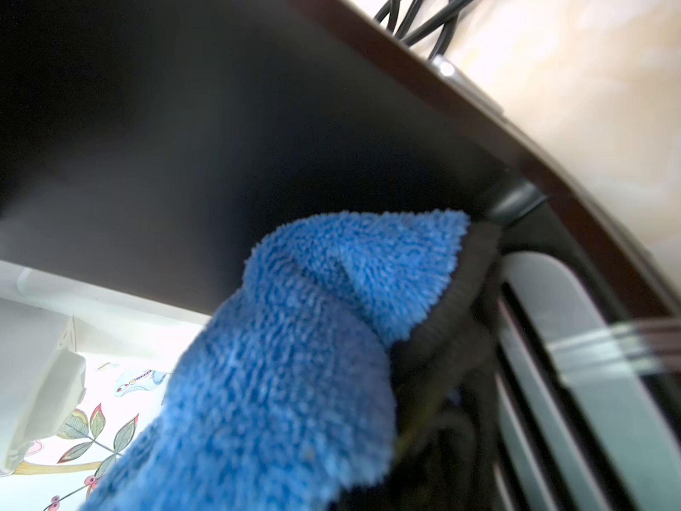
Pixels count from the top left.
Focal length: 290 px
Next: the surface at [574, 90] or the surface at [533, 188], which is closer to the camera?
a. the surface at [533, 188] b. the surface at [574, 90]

a

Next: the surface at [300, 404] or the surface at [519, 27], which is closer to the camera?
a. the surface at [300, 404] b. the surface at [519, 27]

a

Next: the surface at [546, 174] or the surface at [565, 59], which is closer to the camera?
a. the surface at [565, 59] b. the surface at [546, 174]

b

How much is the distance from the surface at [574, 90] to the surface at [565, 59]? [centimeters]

1.4 centimeters

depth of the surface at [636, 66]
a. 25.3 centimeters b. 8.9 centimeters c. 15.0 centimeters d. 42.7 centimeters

b

